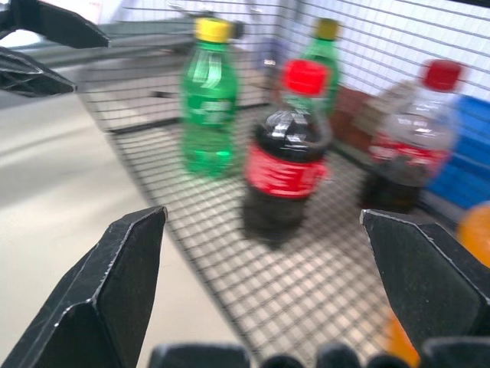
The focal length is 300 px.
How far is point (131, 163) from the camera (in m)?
0.369
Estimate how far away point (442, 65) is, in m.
0.251
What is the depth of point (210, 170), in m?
0.355
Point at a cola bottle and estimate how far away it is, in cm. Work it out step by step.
Location: (285, 169)
Endpoints: (251, 145), (324, 161)
Apparent size = sqrt((324 - 251)^2 + (161 - 145)^2) = 75 px
Physical size ≈ 5.9 cm
Depth = focal length * physical size / apparent size = 300 * 5.9 / 75 = 23.6 cm
